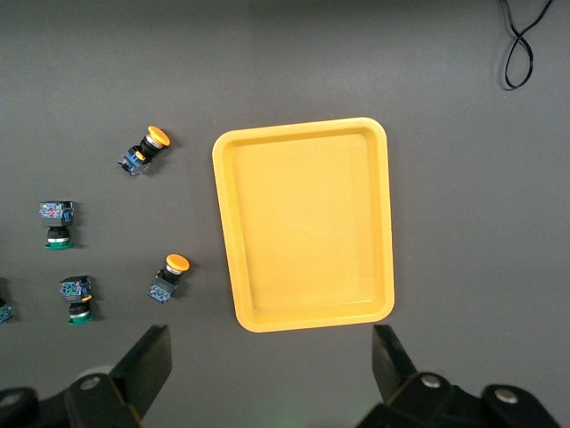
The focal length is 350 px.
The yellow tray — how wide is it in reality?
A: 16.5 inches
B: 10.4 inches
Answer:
B
